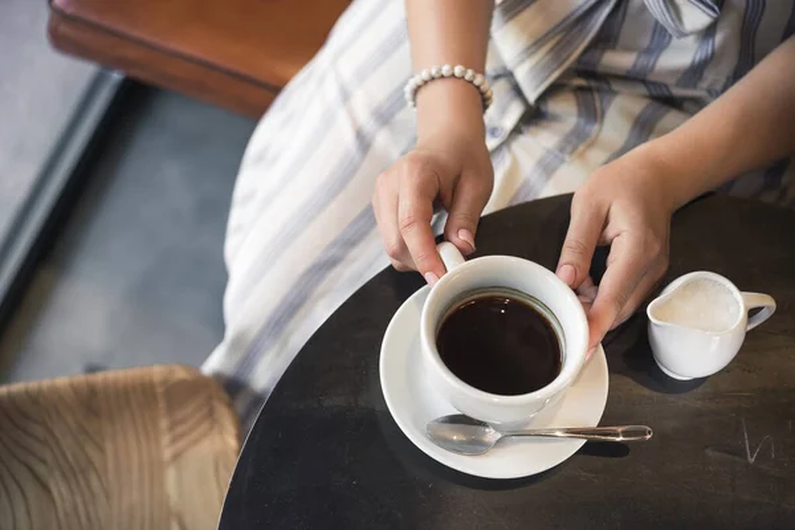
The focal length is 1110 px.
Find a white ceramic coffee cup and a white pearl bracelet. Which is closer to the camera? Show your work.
White ceramic coffee cup: pixel (522, 284), depth ≈ 68.4 cm
White pearl bracelet: pixel (448, 73), depth ≈ 82.5 cm
Comparison: 68.4 < 82.5
Answer: white ceramic coffee cup
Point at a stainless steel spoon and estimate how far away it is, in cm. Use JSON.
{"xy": [486, 436], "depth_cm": 67.7}
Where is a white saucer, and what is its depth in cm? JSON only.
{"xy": [432, 406], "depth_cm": 69.4}
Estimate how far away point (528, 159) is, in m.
0.857
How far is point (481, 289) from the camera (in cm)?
69.5
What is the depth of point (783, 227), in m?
0.770
